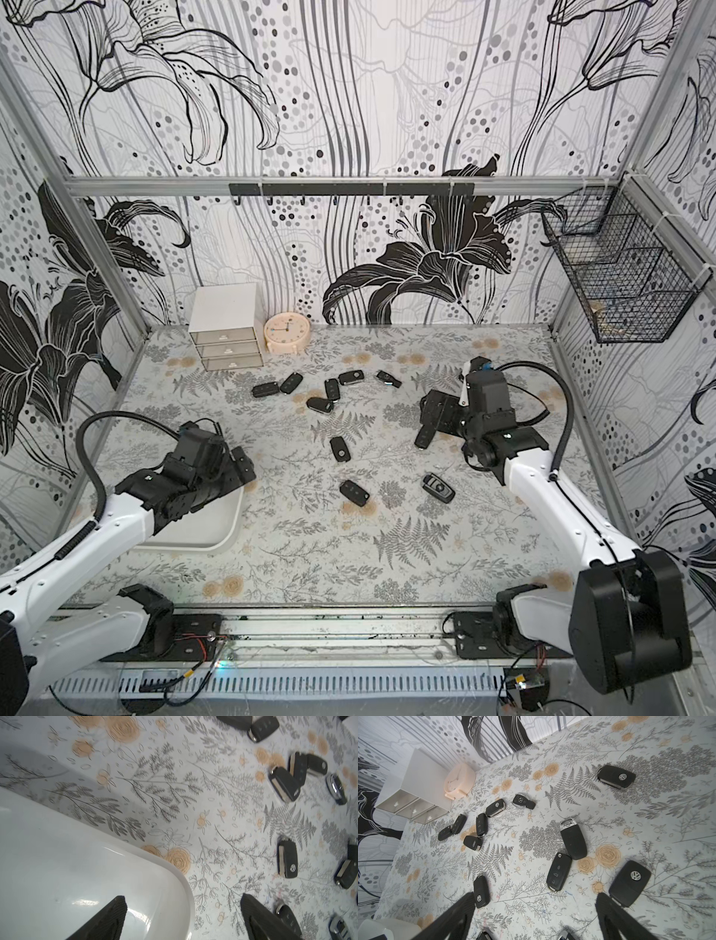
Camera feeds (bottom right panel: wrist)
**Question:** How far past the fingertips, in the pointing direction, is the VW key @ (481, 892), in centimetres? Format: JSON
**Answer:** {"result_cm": 13.5}

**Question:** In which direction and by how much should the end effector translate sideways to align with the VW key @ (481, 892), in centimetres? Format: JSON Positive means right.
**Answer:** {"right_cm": -12.7}

